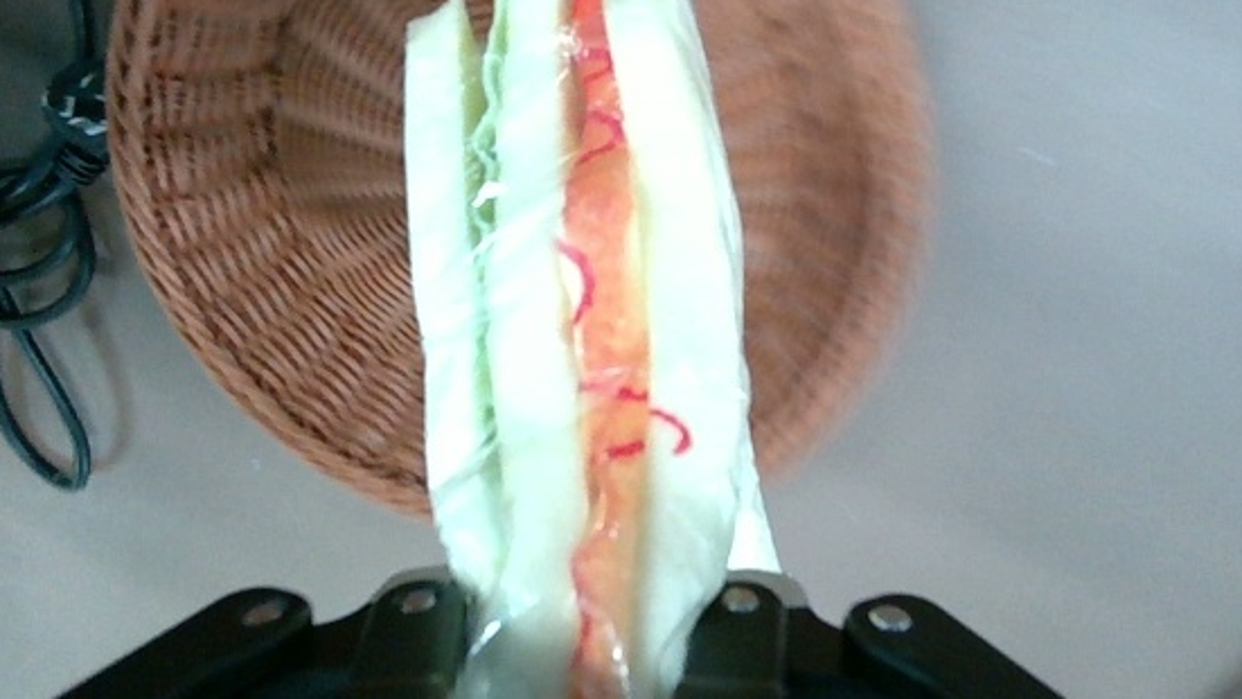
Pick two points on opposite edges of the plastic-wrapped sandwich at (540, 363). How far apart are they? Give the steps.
Actual span ~ 4.5 cm
Endpoints: (426, 376), (740, 342)
Span in the image = sqrt((740 - 426)**2 + (376 - 342)**2) = 316 px
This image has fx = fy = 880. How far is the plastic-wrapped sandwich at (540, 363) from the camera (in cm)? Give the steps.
Distance = focal length * actual span / span in the image = 880 * 4.5 / 316 = 12.5 cm
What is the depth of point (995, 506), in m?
0.39
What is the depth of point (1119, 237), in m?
0.34
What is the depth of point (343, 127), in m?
0.35
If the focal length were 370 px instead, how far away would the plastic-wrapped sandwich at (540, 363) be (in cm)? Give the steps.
Distance = focal length * actual span / span in the image = 370 * 4.5 / 316 = 5.3 cm
